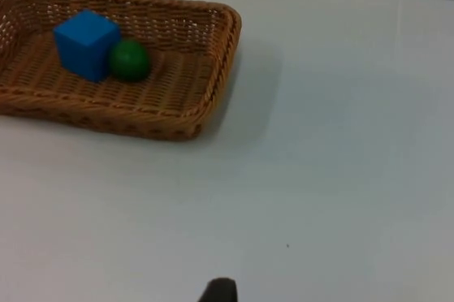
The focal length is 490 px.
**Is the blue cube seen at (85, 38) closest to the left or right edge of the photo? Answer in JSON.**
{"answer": "left"}

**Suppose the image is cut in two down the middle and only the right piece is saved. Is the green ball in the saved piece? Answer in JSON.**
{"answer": "no"}

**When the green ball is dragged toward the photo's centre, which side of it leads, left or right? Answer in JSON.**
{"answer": "right"}

